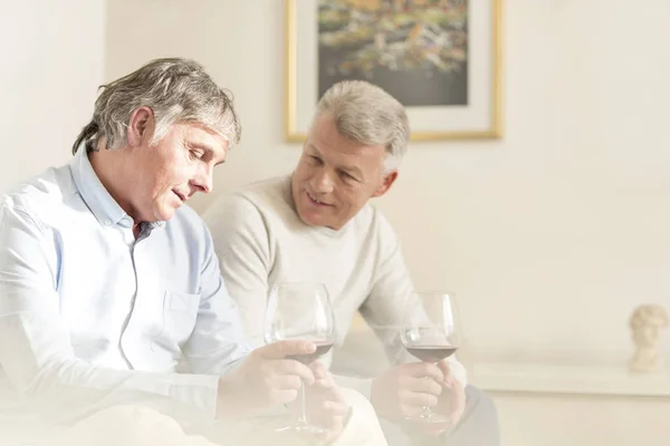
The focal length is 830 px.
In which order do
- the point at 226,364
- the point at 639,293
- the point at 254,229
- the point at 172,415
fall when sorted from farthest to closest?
the point at 639,293, the point at 254,229, the point at 226,364, the point at 172,415

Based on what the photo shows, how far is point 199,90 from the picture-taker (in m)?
1.45

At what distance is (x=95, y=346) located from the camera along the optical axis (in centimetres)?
141

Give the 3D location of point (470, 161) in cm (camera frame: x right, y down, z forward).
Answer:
(43, -20, 265)

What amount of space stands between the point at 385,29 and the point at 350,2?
152 millimetres

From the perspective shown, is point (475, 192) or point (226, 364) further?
point (475, 192)

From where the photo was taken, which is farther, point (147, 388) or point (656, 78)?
point (656, 78)

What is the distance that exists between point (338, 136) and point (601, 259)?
1030 millimetres

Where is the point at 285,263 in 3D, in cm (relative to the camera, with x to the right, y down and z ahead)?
(-12, 10, 206)

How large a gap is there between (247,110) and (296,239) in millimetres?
817

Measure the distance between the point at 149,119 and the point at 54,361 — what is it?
0.46m

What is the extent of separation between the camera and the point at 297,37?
276 centimetres

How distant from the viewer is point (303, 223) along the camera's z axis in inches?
84.1

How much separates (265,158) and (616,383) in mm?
1289

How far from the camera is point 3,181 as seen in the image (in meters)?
2.17

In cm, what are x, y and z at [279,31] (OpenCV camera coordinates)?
(-18, -64, 278)

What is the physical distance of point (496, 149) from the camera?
264 centimetres

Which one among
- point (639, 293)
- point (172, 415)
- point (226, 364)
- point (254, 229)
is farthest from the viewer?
point (639, 293)

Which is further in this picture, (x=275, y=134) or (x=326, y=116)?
(x=275, y=134)

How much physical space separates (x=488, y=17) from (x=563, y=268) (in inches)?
32.7

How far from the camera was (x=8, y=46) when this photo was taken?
2.17 m

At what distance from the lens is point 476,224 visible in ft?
8.68

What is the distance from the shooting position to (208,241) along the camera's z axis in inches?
65.9
